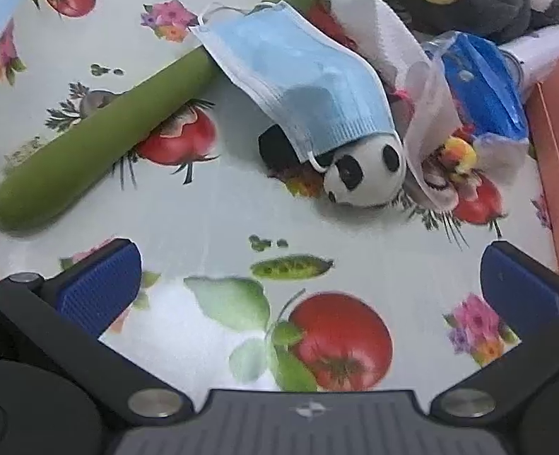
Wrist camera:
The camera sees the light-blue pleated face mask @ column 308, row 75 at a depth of 34.7 centimeters.
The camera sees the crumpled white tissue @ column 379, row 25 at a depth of 38.9 centimeters.
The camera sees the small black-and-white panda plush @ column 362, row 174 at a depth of 35.0 centimeters.
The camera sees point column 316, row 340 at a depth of 32.1 centimeters.
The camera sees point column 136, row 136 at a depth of 34.5 centimeters.
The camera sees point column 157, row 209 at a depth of 33.8 centimeters.
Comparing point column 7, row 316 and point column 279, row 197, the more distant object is point column 279, row 197.
